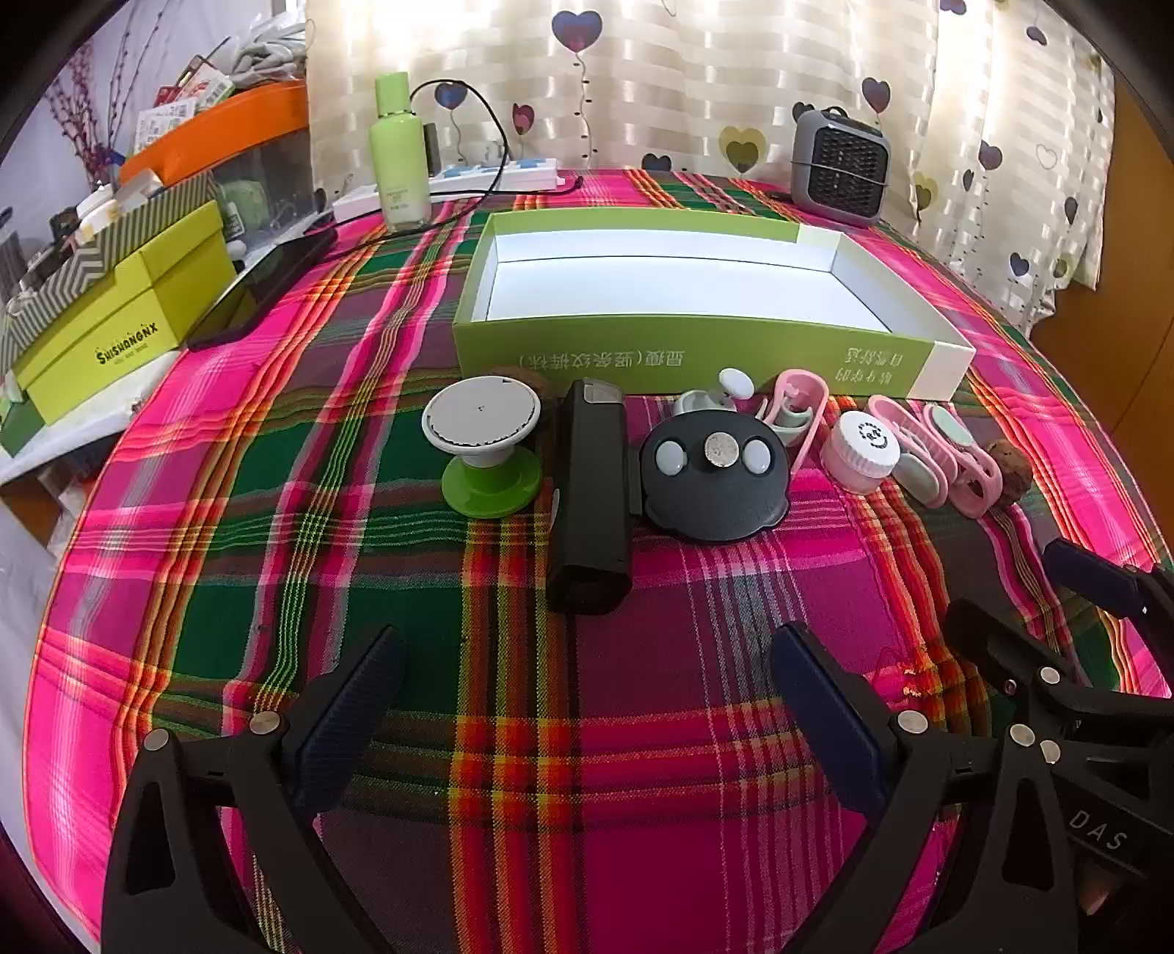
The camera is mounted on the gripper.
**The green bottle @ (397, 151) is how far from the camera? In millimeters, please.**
That's 269 mm.

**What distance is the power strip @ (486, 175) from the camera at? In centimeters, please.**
Approximately 37.1 cm.

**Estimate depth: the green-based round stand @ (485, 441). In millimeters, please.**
About 118 mm from the camera.

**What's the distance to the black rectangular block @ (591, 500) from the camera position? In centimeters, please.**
I'd estimate 11.1 cm.

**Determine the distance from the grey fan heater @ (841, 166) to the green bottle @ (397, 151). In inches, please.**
About 17.5 in, straight-line.

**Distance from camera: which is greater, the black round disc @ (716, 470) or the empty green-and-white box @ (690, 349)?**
It's the empty green-and-white box.

